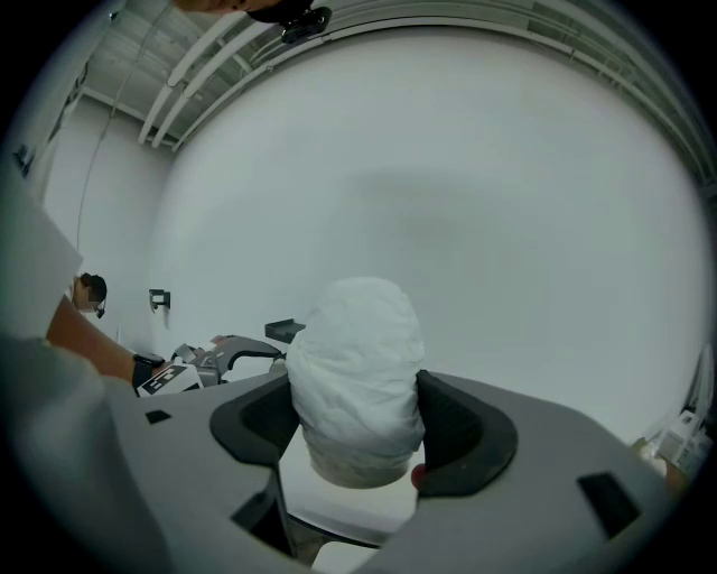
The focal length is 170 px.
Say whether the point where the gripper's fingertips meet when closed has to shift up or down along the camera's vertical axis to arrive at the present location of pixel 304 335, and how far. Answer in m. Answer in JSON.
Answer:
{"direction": "up", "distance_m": 0.024}

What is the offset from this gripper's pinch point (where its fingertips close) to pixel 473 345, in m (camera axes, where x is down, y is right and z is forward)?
(0.053, 0.215, 0.156)

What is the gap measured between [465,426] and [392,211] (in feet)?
1.098

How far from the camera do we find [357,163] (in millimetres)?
338

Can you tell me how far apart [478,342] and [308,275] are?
1.207 ft

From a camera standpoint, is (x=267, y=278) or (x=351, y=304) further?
(x=267, y=278)

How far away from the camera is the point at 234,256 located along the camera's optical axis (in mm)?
459

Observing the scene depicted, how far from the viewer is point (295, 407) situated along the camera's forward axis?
0.085 metres

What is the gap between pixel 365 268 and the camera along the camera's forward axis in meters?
0.329

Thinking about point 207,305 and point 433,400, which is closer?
point 433,400

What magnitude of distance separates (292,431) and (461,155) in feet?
1.592

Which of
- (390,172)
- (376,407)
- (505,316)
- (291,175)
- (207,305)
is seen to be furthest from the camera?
(207,305)

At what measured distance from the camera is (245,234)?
44.3cm

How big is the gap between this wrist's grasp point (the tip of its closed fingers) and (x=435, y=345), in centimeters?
23.8

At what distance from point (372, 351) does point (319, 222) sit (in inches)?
13.53

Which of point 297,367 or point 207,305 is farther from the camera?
point 207,305

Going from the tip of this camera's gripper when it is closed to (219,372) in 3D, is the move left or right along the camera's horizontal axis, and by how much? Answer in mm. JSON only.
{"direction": "left", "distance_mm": 167}

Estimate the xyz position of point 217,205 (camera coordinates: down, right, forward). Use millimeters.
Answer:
(-319, -549, 517)

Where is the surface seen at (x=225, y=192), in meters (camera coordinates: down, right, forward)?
(-0.364, -0.507, 0.504)

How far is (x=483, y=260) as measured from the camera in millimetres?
261

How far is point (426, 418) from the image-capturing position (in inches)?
3.18

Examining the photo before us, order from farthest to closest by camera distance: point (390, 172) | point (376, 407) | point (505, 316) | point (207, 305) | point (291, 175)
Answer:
1. point (207, 305)
2. point (291, 175)
3. point (390, 172)
4. point (505, 316)
5. point (376, 407)

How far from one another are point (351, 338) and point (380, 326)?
17 mm

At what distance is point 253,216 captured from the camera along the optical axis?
0.434 meters

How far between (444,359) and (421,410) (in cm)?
23.5

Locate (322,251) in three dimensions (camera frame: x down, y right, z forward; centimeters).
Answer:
(-7.7, -7.7, 36.0)

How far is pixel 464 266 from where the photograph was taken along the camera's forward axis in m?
0.272
